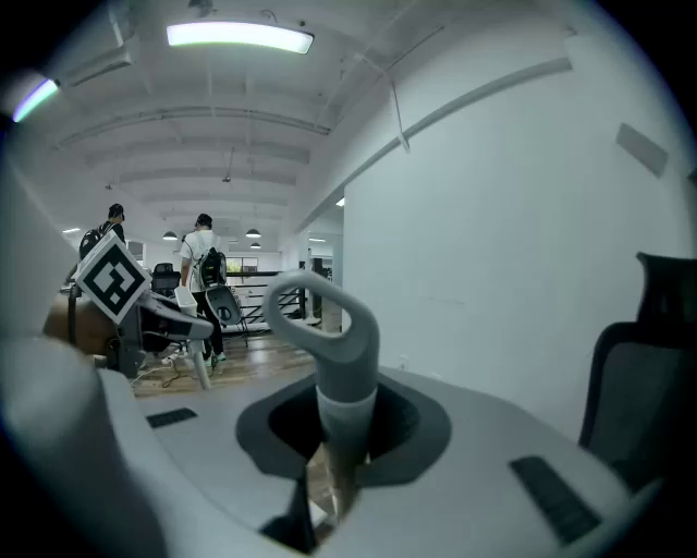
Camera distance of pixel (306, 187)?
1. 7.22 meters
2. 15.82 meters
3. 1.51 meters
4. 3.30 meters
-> 4
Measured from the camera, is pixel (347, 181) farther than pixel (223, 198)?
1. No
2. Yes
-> 1
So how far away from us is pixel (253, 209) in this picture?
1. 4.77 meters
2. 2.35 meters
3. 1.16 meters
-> 1
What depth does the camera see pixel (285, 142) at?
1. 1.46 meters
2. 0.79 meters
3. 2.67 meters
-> 3
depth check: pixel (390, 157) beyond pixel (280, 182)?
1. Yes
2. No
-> 2
